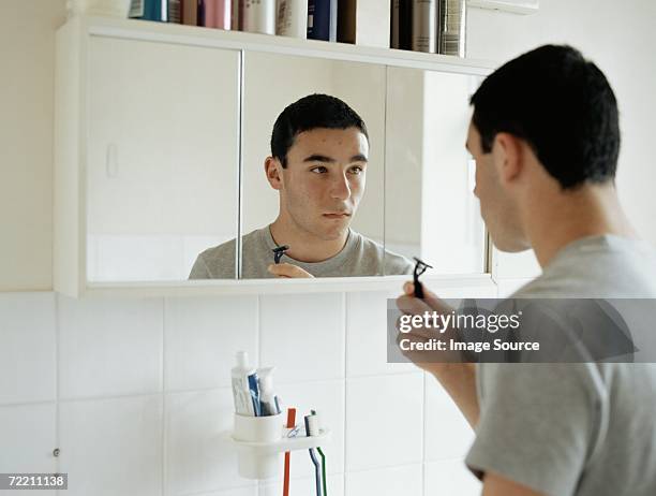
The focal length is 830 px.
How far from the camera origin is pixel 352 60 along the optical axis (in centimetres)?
133

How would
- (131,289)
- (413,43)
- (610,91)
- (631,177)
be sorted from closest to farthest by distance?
(610,91) → (131,289) → (413,43) → (631,177)

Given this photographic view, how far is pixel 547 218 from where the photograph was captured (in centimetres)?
91

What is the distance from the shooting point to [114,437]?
4.27 feet

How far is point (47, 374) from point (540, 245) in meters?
0.77

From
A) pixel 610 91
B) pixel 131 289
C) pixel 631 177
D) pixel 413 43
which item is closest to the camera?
pixel 610 91

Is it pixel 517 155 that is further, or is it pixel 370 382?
pixel 370 382

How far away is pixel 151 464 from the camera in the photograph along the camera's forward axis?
133cm

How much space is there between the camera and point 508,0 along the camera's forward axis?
61.9 inches

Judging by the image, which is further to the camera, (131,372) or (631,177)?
(631,177)

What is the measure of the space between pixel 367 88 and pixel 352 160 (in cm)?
12

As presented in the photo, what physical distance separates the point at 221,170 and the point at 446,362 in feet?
1.44

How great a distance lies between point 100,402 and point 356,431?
47 centimetres

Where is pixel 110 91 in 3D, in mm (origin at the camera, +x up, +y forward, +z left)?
(220, 1170, 307)

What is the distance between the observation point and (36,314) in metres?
1.25

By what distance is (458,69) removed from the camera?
1.42 meters

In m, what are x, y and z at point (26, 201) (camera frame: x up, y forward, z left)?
(0.07, 1.24, 0.45)

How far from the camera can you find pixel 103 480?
1295mm

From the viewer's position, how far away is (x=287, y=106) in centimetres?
130

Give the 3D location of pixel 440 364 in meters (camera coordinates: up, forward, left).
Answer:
(-0.16, 1.13, -0.15)

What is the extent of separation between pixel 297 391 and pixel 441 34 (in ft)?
2.16

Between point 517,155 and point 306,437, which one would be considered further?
point 306,437

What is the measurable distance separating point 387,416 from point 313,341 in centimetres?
21
